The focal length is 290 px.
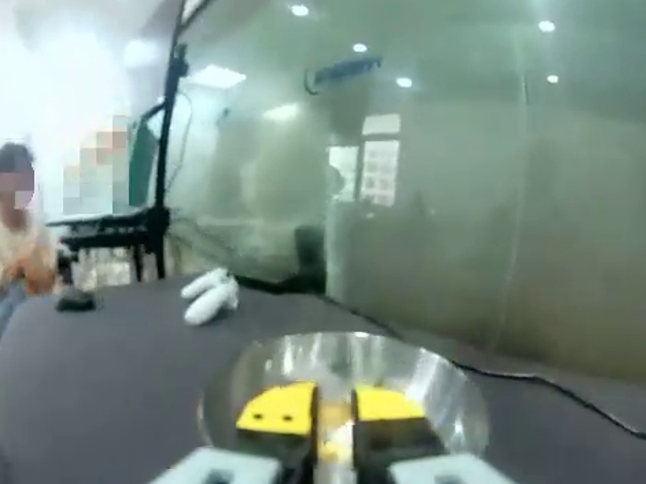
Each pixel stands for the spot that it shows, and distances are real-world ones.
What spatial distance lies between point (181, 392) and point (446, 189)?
51.2cm

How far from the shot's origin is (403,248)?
553 millimetres

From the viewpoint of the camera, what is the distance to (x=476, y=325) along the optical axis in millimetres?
447

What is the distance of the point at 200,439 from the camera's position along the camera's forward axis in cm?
21.1

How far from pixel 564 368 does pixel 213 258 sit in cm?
116.7

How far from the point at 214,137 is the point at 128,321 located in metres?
0.865

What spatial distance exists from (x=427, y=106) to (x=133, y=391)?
647 mm

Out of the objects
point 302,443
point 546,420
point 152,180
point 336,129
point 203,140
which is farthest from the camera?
point 203,140

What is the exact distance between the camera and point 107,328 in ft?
1.247

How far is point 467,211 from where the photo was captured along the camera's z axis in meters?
0.451

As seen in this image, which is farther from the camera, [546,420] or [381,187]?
[381,187]

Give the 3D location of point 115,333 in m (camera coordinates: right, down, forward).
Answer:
(-0.347, 0.148, 0.371)

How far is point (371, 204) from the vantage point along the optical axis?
60.2cm

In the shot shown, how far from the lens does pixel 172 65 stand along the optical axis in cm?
48.5

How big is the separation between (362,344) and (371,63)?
58.1cm

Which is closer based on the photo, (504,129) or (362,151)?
(504,129)

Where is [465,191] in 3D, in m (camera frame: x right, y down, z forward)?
(0.244, -0.089, 0.449)

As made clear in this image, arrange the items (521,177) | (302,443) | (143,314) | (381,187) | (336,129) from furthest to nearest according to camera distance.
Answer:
(336,129)
(381,187)
(143,314)
(521,177)
(302,443)

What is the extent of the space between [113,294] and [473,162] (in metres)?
0.790

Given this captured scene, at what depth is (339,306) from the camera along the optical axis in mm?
598

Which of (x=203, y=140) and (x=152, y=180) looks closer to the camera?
(x=152, y=180)

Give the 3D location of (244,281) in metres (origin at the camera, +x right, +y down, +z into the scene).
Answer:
(-0.195, 0.098, 0.696)

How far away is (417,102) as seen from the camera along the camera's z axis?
49.2cm
